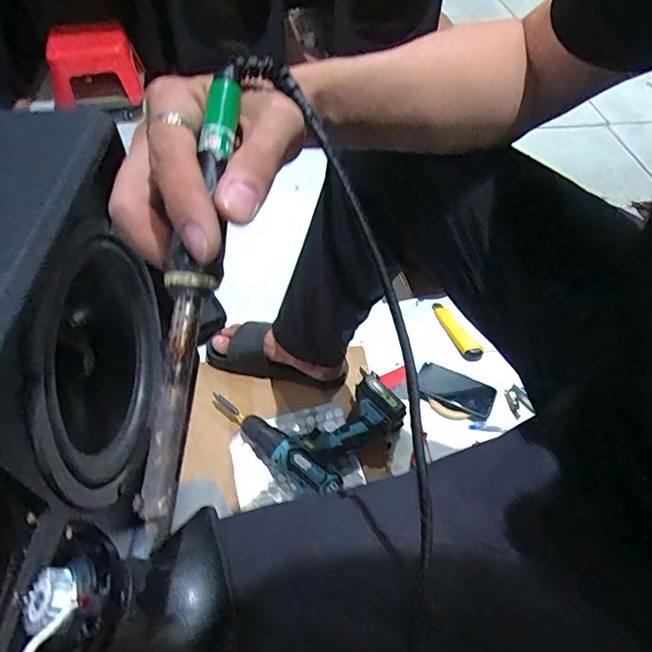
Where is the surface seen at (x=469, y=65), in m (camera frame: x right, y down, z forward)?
(0.114, -0.206, 0.380)

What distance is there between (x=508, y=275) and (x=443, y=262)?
6.4 centimetres

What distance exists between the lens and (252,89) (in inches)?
9.68

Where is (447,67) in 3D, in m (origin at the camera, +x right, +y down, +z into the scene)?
(0.094, -0.200, 0.372)

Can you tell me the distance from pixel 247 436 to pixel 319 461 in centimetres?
13.8

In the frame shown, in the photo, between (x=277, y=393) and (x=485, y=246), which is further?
(x=277, y=393)

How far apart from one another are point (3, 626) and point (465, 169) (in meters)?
0.441

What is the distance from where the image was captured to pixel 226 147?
0.741ft

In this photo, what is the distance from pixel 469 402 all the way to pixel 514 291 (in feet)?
1.473

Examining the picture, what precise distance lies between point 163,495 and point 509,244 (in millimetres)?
369

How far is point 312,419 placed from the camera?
85.4 cm

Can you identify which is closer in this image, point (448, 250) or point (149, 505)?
point (149, 505)

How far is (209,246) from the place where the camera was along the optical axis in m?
0.197

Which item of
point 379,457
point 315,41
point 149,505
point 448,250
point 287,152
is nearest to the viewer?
point 149,505

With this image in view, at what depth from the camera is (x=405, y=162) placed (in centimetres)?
39.3

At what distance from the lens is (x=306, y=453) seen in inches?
29.43

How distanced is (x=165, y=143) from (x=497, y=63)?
0.997 ft

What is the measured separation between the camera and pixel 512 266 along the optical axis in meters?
0.447

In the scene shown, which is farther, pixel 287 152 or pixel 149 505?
pixel 287 152

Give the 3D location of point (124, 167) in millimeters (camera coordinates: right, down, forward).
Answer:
(-100, -78, 238)

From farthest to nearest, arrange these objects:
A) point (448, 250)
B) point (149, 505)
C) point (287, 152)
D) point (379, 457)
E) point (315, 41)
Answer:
point (315, 41)
point (379, 457)
point (448, 250)
point (287, 152)
point (149, 505)

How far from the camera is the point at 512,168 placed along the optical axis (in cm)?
42.2

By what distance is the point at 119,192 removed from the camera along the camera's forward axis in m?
0.228
